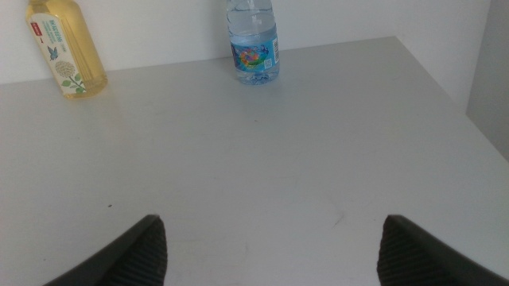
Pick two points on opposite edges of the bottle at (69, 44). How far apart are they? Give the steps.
Real span ≈ 7.1 cm
Opposite edges: (43, 54), (90, 36)
Apparent span = √((90 - 43)² + (54 - 36)²) = 50 px
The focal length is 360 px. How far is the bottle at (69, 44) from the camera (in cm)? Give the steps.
Depth = focal length · real span / apparent span = 360 · 7.1 / 50 = 51.1 cm
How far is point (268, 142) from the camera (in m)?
0.40
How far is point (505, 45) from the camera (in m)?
0.57
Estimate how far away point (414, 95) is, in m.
0.44
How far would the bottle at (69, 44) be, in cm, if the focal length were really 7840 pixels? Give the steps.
Depth = focal length · real span / apparent span = 7840 · 7.1 / 50 = 1113.3 cm
